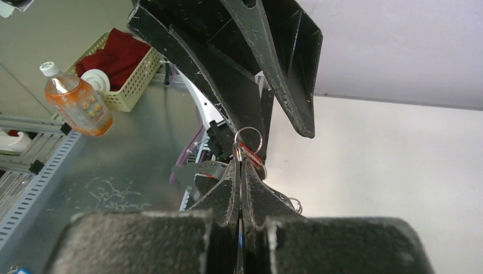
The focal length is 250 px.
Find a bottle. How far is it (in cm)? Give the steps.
Location: (71, 94)
Opposite edges: (59, 111), (89, 84)
Apparent size = √((89 - 59)² + (111 - 84)²) = 40 px
Physical size ≈ 9.2 cm
Depth = focal length · physical size / apparent size = 250 · 9.2 / 40 = 57.5 cm
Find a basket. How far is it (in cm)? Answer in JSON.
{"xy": [121, 99], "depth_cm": 65.2}
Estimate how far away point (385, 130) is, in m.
0.63
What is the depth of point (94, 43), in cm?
75.5
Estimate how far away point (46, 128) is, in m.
0.66
